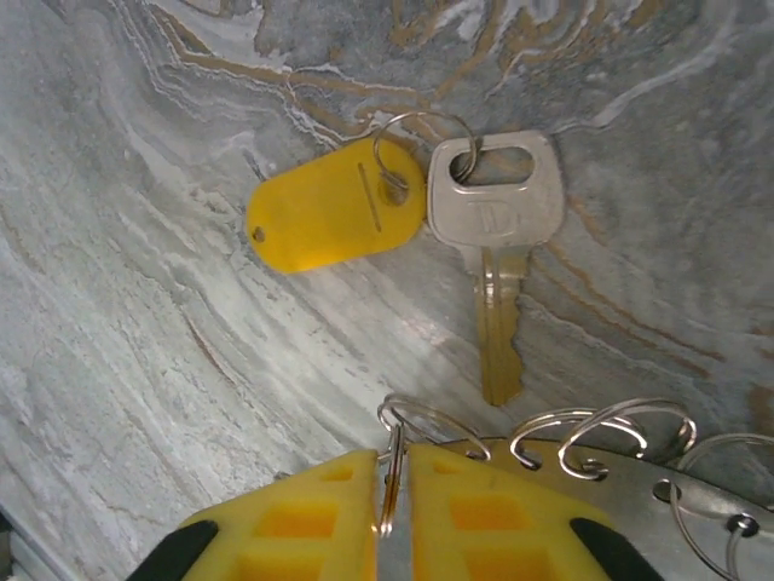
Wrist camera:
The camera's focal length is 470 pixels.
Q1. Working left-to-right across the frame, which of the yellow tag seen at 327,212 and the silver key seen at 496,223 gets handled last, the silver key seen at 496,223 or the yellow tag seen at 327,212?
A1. the silver key

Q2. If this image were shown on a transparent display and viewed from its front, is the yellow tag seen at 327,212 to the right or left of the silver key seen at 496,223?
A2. left

